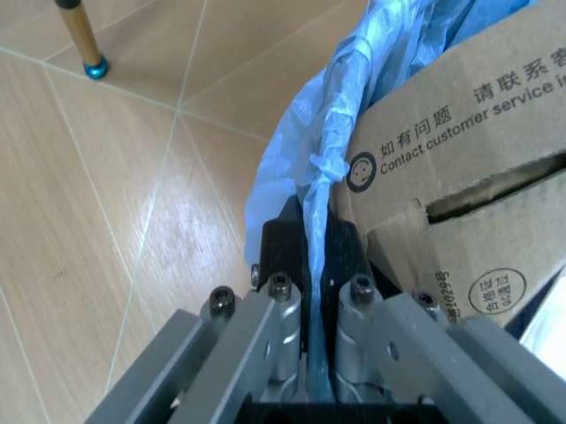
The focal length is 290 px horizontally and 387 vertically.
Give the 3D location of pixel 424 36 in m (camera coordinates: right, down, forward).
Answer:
(0.077, -0.072, 0.156)

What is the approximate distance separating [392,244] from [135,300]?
1.182 feet

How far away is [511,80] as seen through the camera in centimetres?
11.0

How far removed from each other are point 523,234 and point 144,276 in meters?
0.398

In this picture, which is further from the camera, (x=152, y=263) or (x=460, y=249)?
(x=152, y=263)

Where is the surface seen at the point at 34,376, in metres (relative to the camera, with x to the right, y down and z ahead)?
(-0.305, 0.151, 0.353)

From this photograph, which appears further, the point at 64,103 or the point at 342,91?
the point at 64,103

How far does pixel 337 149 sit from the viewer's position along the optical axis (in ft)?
0.375

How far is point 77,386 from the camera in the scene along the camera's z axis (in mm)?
359

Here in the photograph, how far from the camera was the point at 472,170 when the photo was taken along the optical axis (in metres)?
0.111

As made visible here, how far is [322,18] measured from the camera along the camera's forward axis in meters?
0.493

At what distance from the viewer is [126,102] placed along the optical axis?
16.58 inches

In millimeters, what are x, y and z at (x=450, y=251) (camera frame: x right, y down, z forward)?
(70, 12, 120)

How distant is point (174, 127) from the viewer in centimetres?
42.5

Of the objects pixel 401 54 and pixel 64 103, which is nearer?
pixel 401 54

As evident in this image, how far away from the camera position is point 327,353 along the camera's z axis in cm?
10.5

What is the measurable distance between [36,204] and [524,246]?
0.501 metres

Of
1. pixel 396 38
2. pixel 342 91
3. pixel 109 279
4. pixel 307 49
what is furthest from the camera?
pixel 307 49

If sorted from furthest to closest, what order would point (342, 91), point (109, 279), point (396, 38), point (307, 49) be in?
point (307, 49) → point (109, 279) → point (396, 38) → point (342, 91)

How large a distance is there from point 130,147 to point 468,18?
1.341 feet

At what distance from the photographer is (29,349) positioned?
14.04 inches

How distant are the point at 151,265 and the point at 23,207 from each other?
175 mm

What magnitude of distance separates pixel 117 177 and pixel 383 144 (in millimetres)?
387
